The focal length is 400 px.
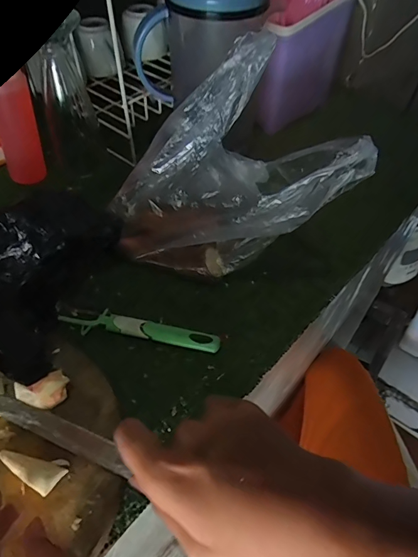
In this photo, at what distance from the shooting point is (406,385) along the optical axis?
1456mm

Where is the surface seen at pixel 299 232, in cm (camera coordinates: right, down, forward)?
(11.0, -5.6, 48.1)

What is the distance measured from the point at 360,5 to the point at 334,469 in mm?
721

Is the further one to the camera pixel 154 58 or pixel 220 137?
pixel 154 58

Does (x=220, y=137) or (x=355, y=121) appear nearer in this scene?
(x=220, y=137)

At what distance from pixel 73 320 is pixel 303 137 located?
1.704ft

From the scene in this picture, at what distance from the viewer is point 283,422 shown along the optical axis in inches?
35.66

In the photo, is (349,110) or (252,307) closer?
(252,307)

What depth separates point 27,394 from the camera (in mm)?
324

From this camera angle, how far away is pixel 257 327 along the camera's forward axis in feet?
1.33

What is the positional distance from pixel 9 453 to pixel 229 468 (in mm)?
187

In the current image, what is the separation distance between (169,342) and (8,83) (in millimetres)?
369

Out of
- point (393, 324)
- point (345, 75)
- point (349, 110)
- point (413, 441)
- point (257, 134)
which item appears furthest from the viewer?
point (393, 324)

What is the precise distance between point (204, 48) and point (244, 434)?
439 millimetres

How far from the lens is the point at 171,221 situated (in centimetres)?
39.5

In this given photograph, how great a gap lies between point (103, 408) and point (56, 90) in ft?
1.34

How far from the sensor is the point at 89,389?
0.34 meters

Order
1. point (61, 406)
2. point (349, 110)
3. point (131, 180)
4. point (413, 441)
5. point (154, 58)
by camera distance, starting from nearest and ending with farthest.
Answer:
point (61, 406) → point (131, 180) → point (154, 58) → point (349, 110) → point (413, 441)

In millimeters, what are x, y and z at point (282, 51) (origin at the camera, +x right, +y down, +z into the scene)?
(105, -324, 564)

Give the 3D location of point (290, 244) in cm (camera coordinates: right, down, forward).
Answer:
(9.7, -4.0, 47.2)

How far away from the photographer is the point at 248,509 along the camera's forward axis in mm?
198

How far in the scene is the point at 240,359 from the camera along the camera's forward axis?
14.86 inches

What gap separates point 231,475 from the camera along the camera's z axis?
0.21 metres
